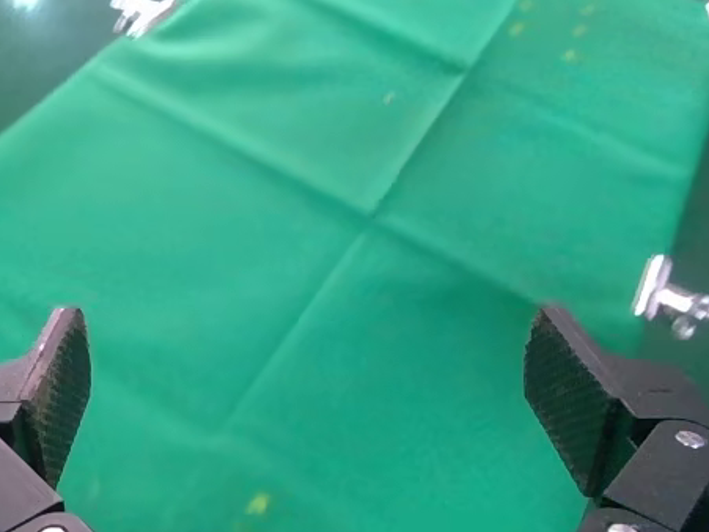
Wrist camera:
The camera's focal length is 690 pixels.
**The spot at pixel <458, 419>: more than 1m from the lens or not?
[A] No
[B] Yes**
A

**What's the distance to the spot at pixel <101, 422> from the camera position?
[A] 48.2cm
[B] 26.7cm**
A

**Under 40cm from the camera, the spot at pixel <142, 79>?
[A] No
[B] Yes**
A

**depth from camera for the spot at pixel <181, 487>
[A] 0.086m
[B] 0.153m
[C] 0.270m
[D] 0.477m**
D

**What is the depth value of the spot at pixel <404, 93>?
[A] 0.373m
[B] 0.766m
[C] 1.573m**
B

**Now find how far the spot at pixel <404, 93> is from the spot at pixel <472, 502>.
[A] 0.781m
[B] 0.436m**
B

